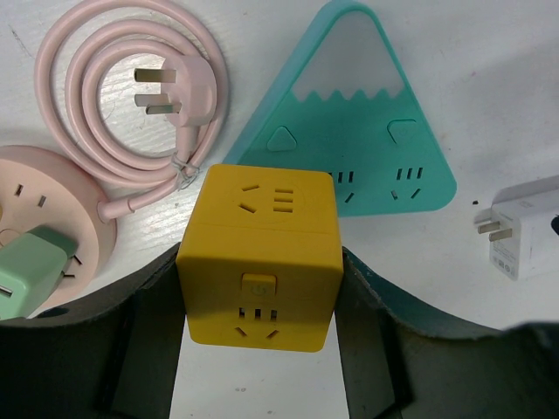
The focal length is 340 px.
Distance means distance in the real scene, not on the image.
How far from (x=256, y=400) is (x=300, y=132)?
0.822 feet

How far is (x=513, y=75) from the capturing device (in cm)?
21.7

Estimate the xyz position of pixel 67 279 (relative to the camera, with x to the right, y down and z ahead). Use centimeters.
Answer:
(-13.2, 4.3, 21.2)

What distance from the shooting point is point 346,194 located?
0.204 m

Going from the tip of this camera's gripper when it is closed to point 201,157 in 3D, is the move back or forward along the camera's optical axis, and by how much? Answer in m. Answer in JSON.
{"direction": "forward", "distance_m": 0.057}

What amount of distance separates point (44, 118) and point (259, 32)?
0.135 m

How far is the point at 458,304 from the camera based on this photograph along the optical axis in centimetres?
28.5

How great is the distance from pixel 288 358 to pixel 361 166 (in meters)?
0.184

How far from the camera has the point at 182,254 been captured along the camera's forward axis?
0.116m

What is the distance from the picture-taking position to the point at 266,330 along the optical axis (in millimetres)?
140

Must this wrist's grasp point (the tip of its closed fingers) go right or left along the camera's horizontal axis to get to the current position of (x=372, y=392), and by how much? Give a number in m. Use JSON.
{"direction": "right", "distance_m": 0.030}

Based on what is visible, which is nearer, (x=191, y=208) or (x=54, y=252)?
(x=54, y=252)

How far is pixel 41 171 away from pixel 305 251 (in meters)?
0.160

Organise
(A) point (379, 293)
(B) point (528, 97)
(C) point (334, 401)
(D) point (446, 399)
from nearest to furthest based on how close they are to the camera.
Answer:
(D) point (446, 399), (A) point (379, 293), (B) point (528, 97), (C) point (334, 401)

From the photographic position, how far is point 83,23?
184 millimetres

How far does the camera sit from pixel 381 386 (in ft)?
0.257

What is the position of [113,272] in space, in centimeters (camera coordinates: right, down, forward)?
(-12.0, 4.4, 24.6)

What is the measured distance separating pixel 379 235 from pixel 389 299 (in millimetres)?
173

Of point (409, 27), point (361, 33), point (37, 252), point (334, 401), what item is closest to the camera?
point (361, 33)

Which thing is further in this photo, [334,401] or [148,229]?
[334,401]

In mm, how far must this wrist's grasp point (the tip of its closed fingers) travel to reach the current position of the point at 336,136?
77

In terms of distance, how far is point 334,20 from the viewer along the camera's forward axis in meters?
0.153

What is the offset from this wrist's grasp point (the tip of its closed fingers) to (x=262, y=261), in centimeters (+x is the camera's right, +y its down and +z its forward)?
(0.1, -0.1, -3.3)

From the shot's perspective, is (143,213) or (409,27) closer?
(409,27)

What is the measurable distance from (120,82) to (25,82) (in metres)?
0.053

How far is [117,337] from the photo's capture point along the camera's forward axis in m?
0.077

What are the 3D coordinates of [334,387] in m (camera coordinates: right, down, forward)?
(0.051, 0.160, 0.310)
